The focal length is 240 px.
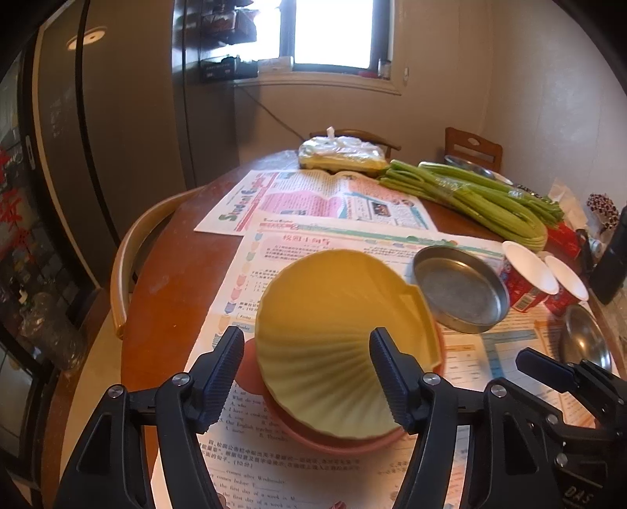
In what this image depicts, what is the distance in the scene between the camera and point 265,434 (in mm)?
142

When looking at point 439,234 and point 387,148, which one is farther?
point 387,148

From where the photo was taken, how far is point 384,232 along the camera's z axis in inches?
13.41

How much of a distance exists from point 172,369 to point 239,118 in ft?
4.445

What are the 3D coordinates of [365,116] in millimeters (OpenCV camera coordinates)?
(312, -850, 1132)

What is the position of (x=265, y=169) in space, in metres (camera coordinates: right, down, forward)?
(-0.102, -0.230, 0.526)

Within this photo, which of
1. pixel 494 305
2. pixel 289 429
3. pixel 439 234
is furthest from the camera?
pixel 439 234

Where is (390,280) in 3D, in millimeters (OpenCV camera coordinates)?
(71, 10, 205)

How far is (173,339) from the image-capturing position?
19.5 cm

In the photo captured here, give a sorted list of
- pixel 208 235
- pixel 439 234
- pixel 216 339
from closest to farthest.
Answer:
pixel 216 339
pixel 208 235
pixel 439 234

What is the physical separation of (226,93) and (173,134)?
51.6 centimetres

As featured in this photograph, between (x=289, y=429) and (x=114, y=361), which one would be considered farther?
(x=114, y=361)

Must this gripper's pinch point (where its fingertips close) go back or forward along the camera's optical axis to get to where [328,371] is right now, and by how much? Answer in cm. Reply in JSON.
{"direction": "forward", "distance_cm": 3.2}

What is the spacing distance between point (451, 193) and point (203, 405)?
506 millimetres

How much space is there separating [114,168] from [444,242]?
3.520 feet

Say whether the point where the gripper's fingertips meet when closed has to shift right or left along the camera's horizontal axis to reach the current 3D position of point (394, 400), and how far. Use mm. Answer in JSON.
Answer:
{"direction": "right", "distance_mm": 33}

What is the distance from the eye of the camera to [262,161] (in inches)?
22.78

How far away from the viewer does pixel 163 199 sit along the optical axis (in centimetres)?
75.6

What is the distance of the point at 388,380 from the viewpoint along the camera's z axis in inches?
3.45

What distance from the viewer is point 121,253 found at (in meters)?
0.334

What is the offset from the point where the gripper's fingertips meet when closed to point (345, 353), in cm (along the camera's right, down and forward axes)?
(2.7, 3.0, 4.3)

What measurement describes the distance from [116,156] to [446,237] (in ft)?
3.467

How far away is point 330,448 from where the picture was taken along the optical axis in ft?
0.389

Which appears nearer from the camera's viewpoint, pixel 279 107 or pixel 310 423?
pixel 310 423

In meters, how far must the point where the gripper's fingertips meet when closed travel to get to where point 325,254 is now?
0.085

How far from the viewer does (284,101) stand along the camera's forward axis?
1080 millimetres

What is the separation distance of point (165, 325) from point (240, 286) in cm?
9.1
